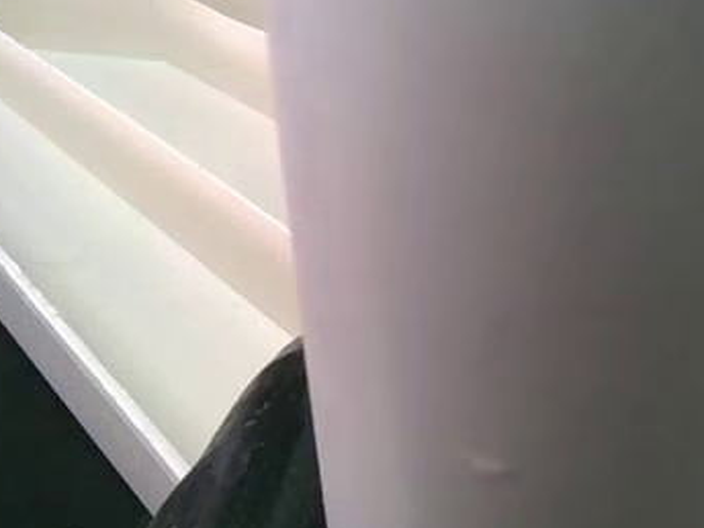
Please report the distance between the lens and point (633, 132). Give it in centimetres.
5cm

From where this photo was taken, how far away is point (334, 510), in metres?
0.06m

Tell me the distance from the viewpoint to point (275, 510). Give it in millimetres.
60mm

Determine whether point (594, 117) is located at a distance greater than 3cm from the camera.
yes

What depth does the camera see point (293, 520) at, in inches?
2in

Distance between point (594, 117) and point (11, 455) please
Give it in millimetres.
164mm

